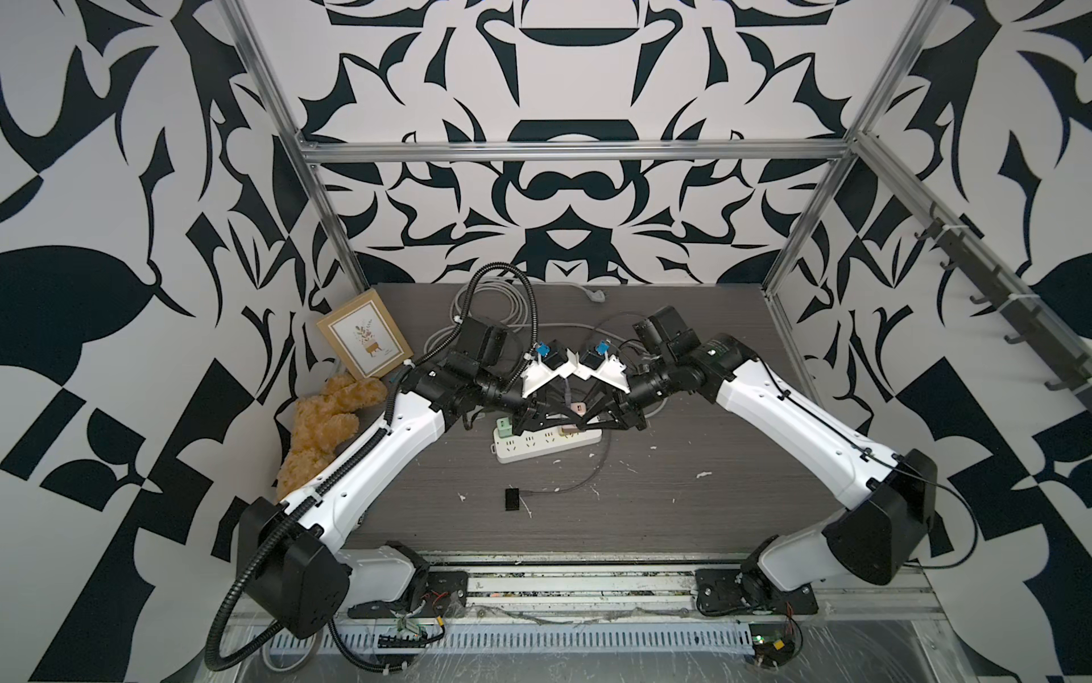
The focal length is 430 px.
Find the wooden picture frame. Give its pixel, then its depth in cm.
(362, 333), 98.6 cm
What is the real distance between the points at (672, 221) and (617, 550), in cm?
78.6
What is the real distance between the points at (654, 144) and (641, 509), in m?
0.779
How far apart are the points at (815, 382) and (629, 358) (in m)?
0.716
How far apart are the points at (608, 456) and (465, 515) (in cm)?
31.5
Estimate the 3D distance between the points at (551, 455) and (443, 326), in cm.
43.9
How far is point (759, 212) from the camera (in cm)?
109.2
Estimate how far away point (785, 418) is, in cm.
48.3
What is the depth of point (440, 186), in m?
1.022
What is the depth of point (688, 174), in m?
1.009
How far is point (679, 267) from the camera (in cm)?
122.4
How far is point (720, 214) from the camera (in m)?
1.095
